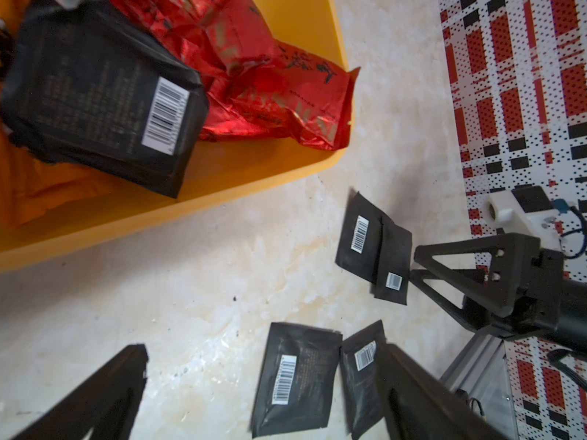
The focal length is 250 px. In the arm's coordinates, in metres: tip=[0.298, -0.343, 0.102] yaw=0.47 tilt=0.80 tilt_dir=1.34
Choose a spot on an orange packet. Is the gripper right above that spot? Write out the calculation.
Orange packet: pixel (25, 191)
Where the gripper would land: (186, 309)
Gap right in the image ≈ -0.084 m
Gap up in the image ≈ 0.064 m
Image right, in the arm's axes = (cos(yaw), sin(yaw)) = (cos(0.47), sin(0.47)) = (0.892, 0.453)
Image up, in the arm's axes = (-sin(yaw), cos(yaw)) = (-0.453, 0.892)
Move = gap right × image right + gap up × image up = -0.084 × (0.892, 0.453) + 0.064 × (-0.453, 0.892) = (-0.104, 0.019) m
New position = tip + move = (0.298, -0.343) + (-0.104, 0.019) = (0.194, -0.324) m
Length of the move = √((-0.104)² + 0.019²) = 0.106 m
Lined up (within 0.02 m)? 0.106 ≥ 0.02, so no
